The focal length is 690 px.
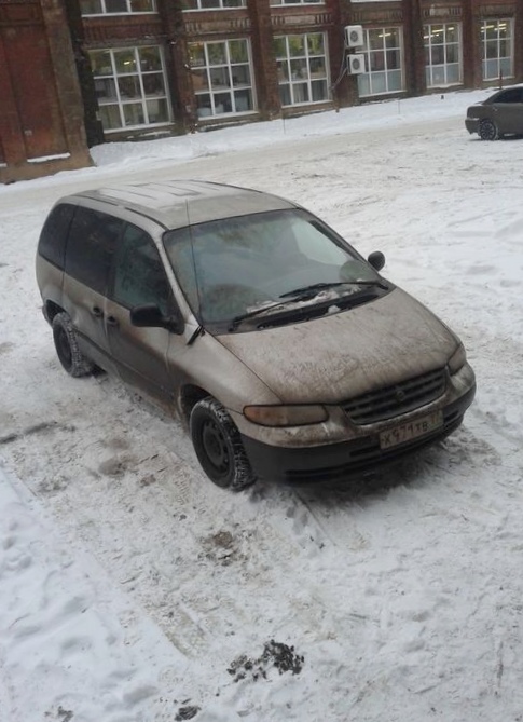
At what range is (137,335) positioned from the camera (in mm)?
5102

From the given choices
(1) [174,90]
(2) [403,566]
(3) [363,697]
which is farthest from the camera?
(1) [174,90]

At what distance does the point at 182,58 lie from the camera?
1083 inches

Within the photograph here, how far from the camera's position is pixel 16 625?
11.4 feet

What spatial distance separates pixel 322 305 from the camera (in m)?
4.63

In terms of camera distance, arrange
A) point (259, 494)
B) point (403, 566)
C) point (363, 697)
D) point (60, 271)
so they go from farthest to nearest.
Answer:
point (60, 271)
point (259, 494)
point (403, 566)
point (363, 697)

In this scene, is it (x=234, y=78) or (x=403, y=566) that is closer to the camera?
(x=403, y=566)

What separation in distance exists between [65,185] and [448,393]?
18162 millimetres

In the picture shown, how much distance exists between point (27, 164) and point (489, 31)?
27.4 metres

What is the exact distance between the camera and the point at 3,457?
17.3 feet

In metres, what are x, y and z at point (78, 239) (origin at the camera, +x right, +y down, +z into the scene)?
(-1.65, -1.10, 6.20)

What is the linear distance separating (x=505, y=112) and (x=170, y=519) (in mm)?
17303

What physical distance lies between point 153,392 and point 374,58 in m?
33.3

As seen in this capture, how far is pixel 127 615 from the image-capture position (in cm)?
352

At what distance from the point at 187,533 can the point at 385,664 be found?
148cm

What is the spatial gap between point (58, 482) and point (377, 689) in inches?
107

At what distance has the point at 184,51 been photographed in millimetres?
27562

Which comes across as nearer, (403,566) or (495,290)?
(403,566)

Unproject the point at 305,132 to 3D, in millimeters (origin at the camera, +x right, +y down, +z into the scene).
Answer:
(1797, -9291, 27922)

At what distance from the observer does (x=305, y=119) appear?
30422 millimetres

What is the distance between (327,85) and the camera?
107 ft

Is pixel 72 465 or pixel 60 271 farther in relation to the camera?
pixel 60 271

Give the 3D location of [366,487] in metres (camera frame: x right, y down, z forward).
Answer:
(0.67, 0.80, 4.38)
